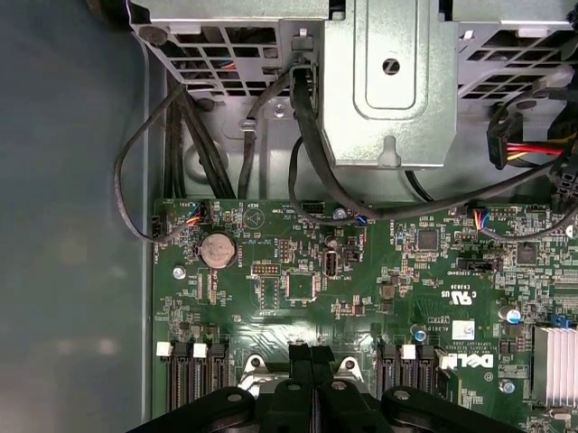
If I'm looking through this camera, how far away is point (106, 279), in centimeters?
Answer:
About 16.6 cm.
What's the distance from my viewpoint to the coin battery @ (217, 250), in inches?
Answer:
Somewhere near 8.1 in.
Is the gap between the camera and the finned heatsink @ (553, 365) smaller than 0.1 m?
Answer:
No.
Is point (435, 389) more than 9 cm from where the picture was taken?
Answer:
Yes.
